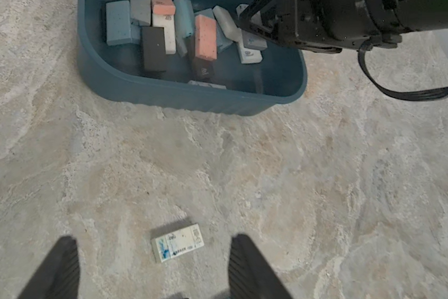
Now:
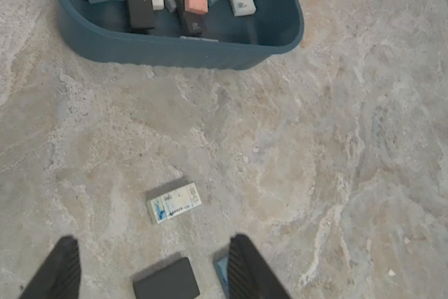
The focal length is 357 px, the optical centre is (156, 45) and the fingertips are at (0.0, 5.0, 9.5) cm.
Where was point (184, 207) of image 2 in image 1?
[187, 247]
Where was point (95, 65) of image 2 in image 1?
[109, 103]
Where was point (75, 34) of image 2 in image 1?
[92, 73]
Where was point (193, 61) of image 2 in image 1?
[200, 105]
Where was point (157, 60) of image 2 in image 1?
[166, 102]
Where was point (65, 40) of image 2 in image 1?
[83, 78]
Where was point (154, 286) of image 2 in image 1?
out of view
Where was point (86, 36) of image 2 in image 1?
[102, 76]
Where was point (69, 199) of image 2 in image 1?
[78, 232]
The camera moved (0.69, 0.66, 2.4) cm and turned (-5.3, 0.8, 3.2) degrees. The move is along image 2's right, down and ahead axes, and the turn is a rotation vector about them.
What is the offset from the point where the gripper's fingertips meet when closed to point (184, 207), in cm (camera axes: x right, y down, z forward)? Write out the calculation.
Same point in image 1: (187, 247)
Lens distortion: small
With the camera's turn undone = (187, 247) rotated by (5.3, -0.8, -3.2) degrees = (190, 203)
Disparity in x = 190 - 184 = 6 px, too small to triangulate
Depth by eye ~ 28.1 cm
Right of the camera ~ 2.2 cm
Down from the camera ~ 11.9 cm
From the fingertips = (right, down, depth) - fingertips = (2.2, 11.9, 28.1) - (0.0, 5.0, 9.5) = (2.2, 6.9, 18.6) cm
Would the fingertips close on that exact spot? no
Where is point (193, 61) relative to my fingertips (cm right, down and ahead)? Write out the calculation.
Same point in image 1: (200, 105)
Lens distortion: small
With the camera's turn undone = (200, 105) rotated by (5.3, -0.8, -3.2) degrees = (197, 69)
Disparity in y = 69 - 61 = 8 px, too small to triangulate
Depth by eye ~ 33.0 cm
Right of the camera = (x - centre x) * depth / focal length = (193 - 156) * 33.0 / 357 = 3.4 cm
Down from the camera = (y - centre y) * depth / focal length = (61 - 45) * 33.0 / 357 = 1.5 cm
From the fingertips = (right, down, depth) - fingertips = (3.4, 1.5, 33.0) - (0.0, 5.0, 9.5) = (3.4, -3.5, 23.5) cm
Would the fingertips close on that exact spot? no
